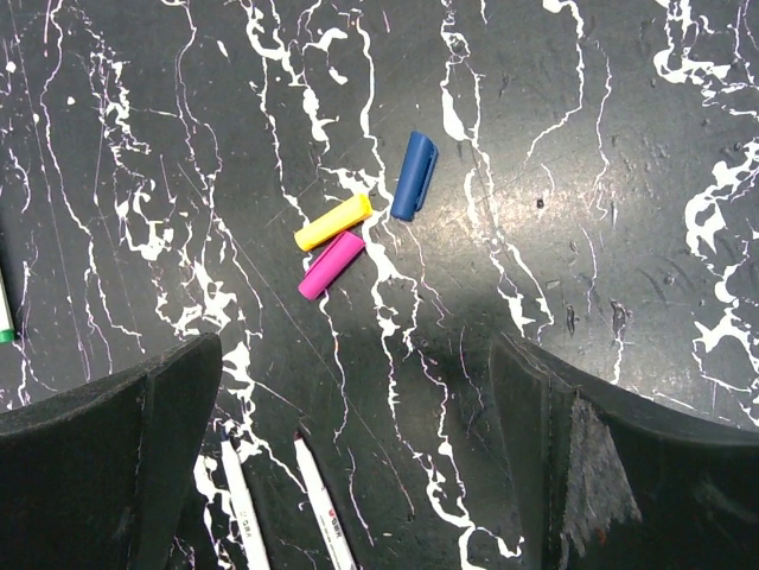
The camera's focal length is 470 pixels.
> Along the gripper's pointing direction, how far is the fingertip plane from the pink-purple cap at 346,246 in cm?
about 8.4 centimetres
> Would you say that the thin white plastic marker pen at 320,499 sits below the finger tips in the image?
yes
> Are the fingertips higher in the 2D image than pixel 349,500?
yes
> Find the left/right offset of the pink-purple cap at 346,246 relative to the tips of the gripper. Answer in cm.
left: 0.7 centimetres
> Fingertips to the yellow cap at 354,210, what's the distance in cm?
about 10.1 centimetres
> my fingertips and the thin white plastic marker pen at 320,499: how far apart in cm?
about 13.7 centimetres
